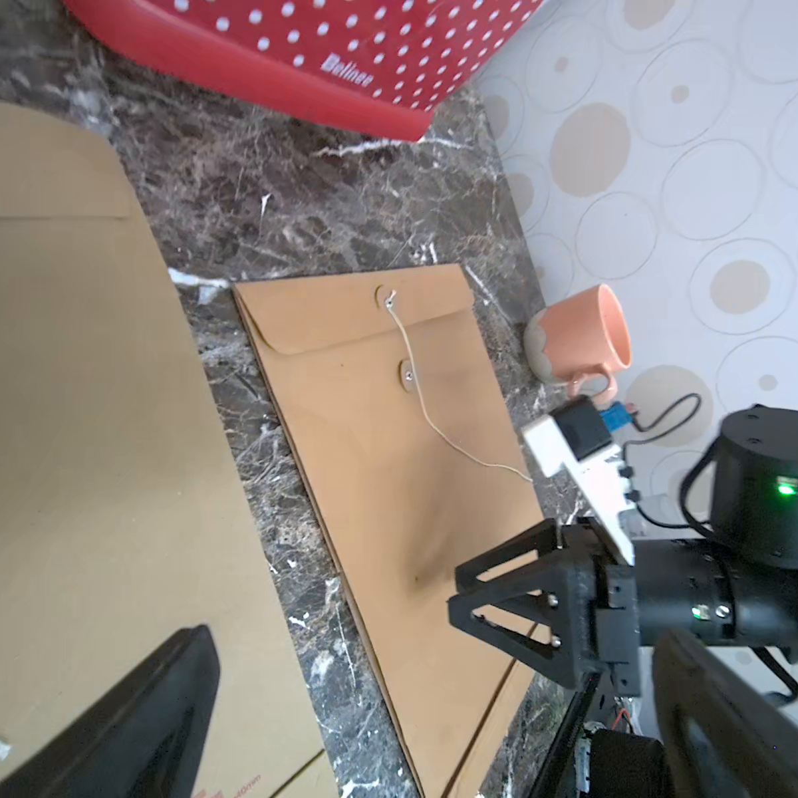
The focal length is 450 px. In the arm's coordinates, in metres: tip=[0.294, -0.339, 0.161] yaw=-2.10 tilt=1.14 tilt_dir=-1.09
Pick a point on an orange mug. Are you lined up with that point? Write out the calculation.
Orange mug: at (578, 334)
Going straight down, the gripper lands at: (158, 631)
Gap right in the image ≈ 0.327 m
Gap up in the image ≈ 0.251 m
Image right, in the arm's axes = (cos(yaw), sin(yaw)) = (cos(-2.10), sin(-2.10)) = (-0.505, -0.863)
Image up, in the arm's axes = (-sin(yaw), cos(yaw)) = (0.863, -0.505)
Move = gap right × image right + gap up × image up = 0.327 × (-0.505, -0.863) + 0.251 × (0.863, -0.505) = (0.051, -0.409) m
New position = tip + move = (0.294, -0.339) + (0.051, -0.409) = (0.345, -0.748) m
Distance to move = √(0.051² + (-0.409)²) = 0.412 m
Lined up (within 0.02 m)? 0.412 ≥ 0.02, so no
